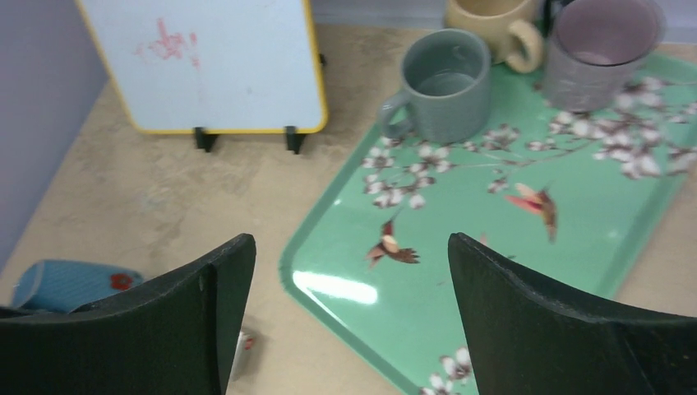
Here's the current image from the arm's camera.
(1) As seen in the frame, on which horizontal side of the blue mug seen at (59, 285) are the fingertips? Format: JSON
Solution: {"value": "right"}
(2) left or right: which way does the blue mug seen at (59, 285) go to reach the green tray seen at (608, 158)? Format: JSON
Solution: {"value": "right"}
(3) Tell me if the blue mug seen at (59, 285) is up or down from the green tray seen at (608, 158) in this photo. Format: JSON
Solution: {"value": "down"}
